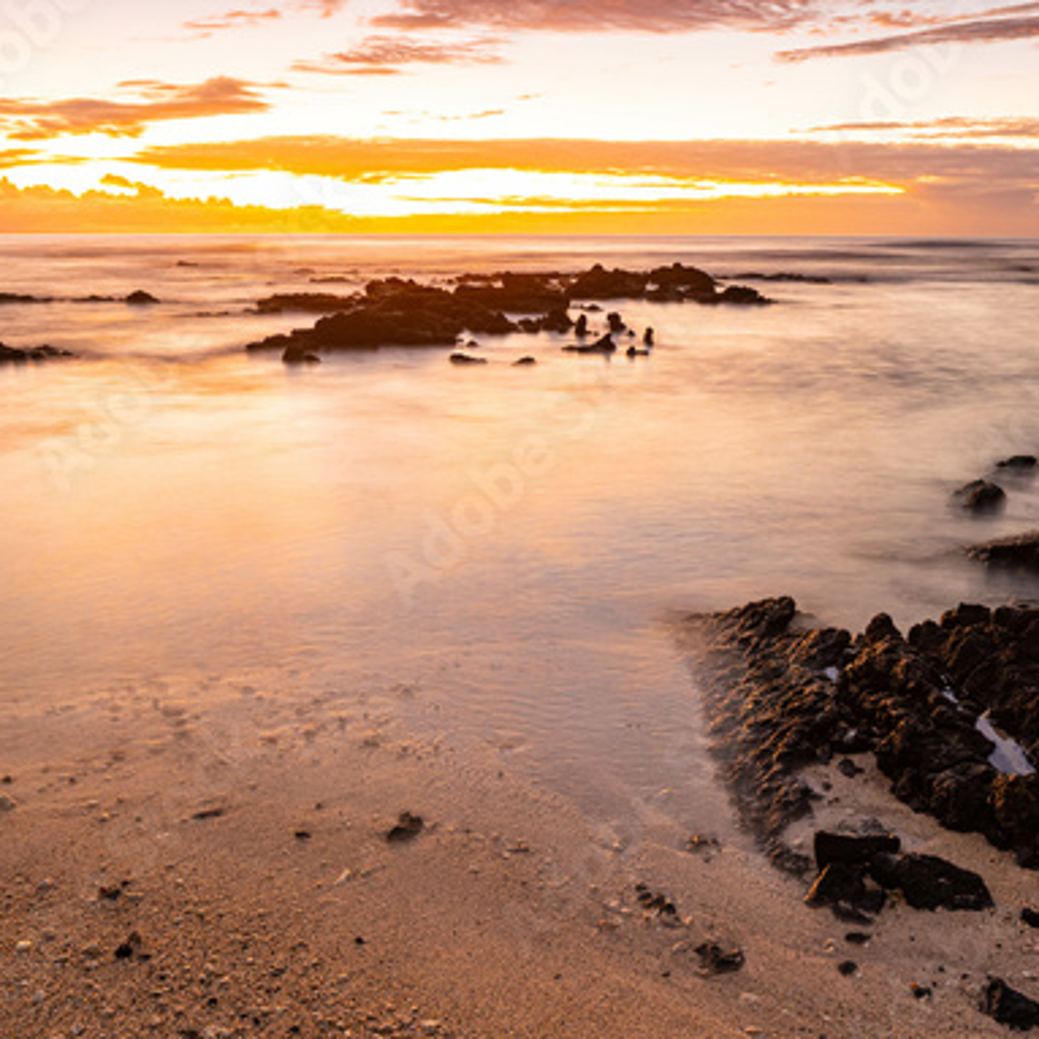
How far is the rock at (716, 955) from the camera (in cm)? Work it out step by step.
Endpoints: (693, 951), (743, 965)
True size ≈ 35.9 cm
Apparent size = √((743 - 693)² + (965 - 951)²) = 52 px
Focal length ≈ 940 px
Distance from the camera = focal length × true size / apparent size = 940 × 35.9 / 52 = 649.0 cm
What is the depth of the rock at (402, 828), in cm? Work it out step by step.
Endpoints: (387, 830), (423, 830)
True size ≈ 29.7 cm
Apparent size = 423 - 387 = 36 px
Distance from the camera = focal length × true size / apparent size = 940 × 29.7 / 36 = 775.5 cm
